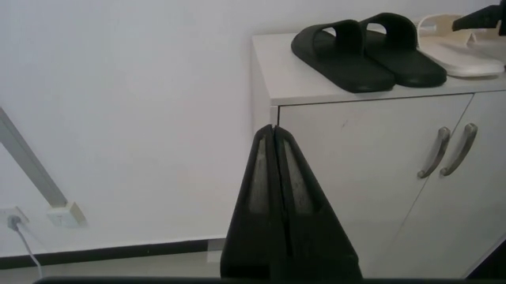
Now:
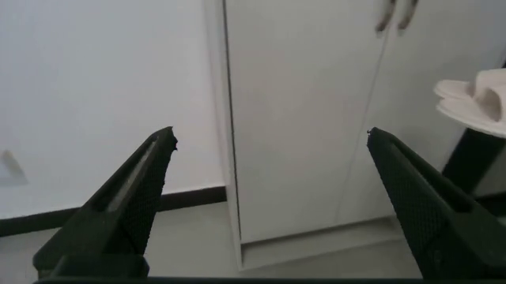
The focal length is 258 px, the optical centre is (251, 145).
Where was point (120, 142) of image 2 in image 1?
[168, 200]
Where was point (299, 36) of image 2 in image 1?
[345, 188]
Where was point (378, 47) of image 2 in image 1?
[418, 187]
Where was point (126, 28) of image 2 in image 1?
[181, 117]
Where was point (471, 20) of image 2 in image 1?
out of view
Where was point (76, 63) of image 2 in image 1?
[135, 143]
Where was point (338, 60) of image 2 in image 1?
[379, 198]
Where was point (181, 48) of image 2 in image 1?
[228, 131]
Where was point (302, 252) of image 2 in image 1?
out of view
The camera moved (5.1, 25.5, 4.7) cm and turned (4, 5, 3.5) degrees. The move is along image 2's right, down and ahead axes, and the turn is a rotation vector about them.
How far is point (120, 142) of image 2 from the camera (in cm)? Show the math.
In image 1: (168, 200)
Lens distortion: small
Without the rotation = (168, 200) rotated by (-4, -5, -3.5) degrees = (145, 227)
Shift in y = 227 - 142 = 85 px
Pixels from centre = 227 - 145 = 82 px
Depth = (focal length * move down - pixels from centre * move ahead) / shift = (258 * 25.5 - 82 * 4.7) / 85 = (6579 - 385.4) / 85 = 6193.6 / 85 = 72.9 cm
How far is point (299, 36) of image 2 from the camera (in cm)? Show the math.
In image 1: (345, 188)
Lens distortion: small
Without the rotation = (345, 188) rotated by (-4, -5, -3.5) degrees = (324, 200)
Shift in y = 200 - 36 = 164 px
Pixels from centre = 200 - 145 = 55 px
Depth = (focal length * move down - pixels from centre * move ahead) / shift = (258 * 25.5 - 55 * 4.7) / 164 = (6579 - 258.5) / 164 = 6320.5 / 164 = 38.5 cm
